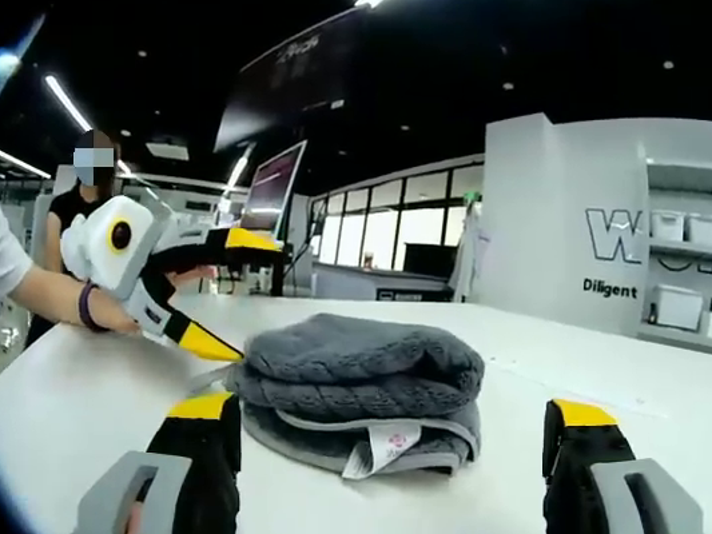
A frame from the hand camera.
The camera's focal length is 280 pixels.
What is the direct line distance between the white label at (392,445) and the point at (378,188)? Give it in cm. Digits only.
543.9

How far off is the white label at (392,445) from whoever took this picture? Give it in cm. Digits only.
11.7

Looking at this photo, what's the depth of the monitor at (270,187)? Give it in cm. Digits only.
69.8

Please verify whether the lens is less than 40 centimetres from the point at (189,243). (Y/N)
Y

